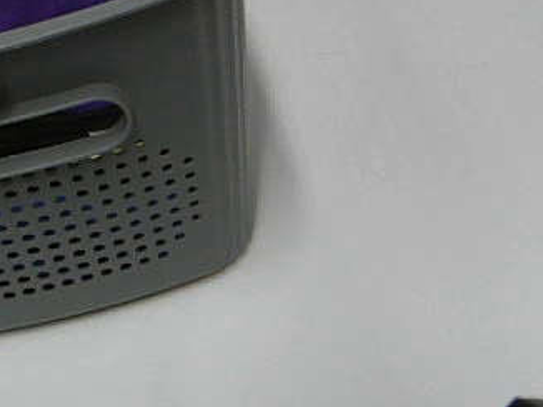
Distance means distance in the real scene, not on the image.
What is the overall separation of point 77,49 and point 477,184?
0.269 meters

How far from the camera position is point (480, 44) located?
1.895 ft

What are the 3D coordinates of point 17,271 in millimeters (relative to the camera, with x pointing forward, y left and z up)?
(393, 125, -33)

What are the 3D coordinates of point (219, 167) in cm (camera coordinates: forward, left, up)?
(38.6, 2.5, 1.7)

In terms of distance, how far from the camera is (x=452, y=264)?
45.3cm

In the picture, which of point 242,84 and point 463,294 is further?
point 463,294

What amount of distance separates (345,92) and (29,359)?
26.9 cm

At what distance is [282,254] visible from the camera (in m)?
0.462

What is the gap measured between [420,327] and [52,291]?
188mm

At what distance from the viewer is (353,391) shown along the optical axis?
0.403 m

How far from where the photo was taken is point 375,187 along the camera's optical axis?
49.3 cm

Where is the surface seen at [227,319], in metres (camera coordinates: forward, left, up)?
(0.434, 0.023, -0.061)

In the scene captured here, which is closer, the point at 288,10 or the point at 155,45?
the point at 155,45

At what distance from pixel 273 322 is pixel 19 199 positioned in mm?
150

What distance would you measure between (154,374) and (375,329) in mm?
115

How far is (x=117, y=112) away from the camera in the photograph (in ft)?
1.308

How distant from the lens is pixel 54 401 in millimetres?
403

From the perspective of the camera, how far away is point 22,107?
31.6 cm

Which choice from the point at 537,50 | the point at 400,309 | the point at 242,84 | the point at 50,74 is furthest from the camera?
the point at 537,50

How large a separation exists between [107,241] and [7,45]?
0.429ft

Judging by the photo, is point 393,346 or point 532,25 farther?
point 532,25

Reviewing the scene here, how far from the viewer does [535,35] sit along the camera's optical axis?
581mm

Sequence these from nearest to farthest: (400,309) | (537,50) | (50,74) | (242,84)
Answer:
(50,74) → (242,84) → (400,309) → (537,50)
